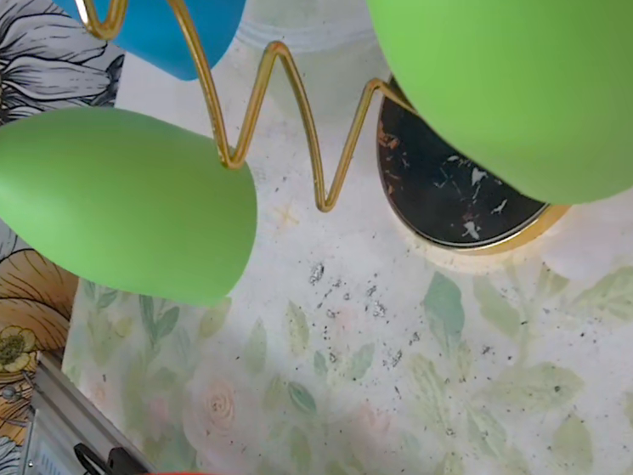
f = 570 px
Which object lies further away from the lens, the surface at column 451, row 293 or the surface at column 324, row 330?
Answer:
The surface at column 324, row 330, it's more distant.
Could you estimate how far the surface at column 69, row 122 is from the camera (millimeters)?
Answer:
Roughly 267 mm.
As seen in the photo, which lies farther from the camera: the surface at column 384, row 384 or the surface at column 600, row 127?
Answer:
Farther: the surface at column 384, row 384
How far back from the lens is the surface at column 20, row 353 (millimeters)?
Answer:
768 mm from the camera.
